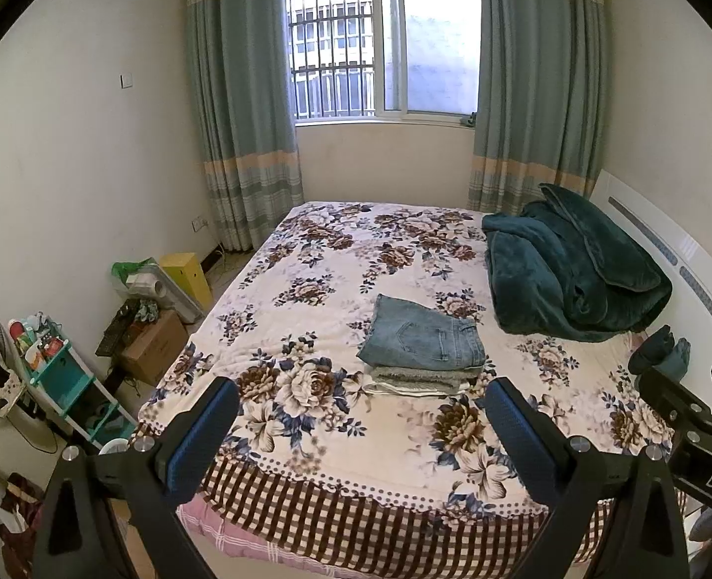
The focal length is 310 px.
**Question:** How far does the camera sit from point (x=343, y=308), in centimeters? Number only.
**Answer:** 109.5

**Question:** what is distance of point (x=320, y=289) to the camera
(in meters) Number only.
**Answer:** 1.195

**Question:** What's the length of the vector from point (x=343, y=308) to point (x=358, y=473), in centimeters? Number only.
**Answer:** 59.9

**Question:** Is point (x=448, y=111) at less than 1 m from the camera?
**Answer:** no

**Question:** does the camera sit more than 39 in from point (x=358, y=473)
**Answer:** no

